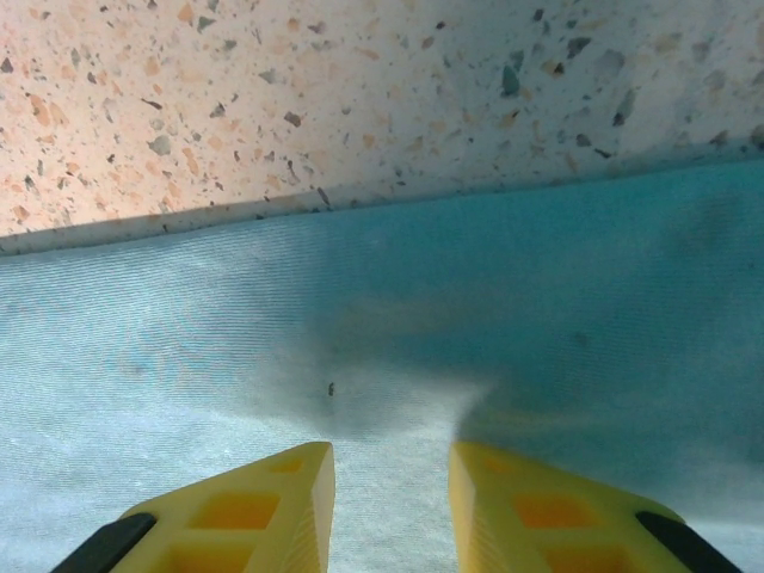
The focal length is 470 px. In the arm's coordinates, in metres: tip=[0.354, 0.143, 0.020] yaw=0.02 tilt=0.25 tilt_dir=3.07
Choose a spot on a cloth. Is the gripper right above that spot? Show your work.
Cloth: at (574, 327)
Going straight down, the gripper lands at: (399, 438)
Error right in the picture ≈ 0.031 m
Error up in the picture ≈ 0.032 m
Picture right, in the arm's axes = (cos(yaw), sin(yaw)) = (cos(0.02), sin(0.02)) = (1.000, 0.020)
Picture up, in the arm's axes = (-sin(yaw), cos(yaw)) = (-0.020, 1.000)
Move = error right × picture right + error up × picture up = 0.031 × (1.000, 0.020) + 0.032 × (-0.020, 1.000) = (0.030, 0.033) m
Goal = tip + move = (0.354, 0.143) + (0.030, 0.033) = (0.384, 0.176) m
Length of the move = √(0.030² + 0.033²) = 0.045 m
Lined up (within 0.02 m)? 0.045 ≥ 0.02, so no
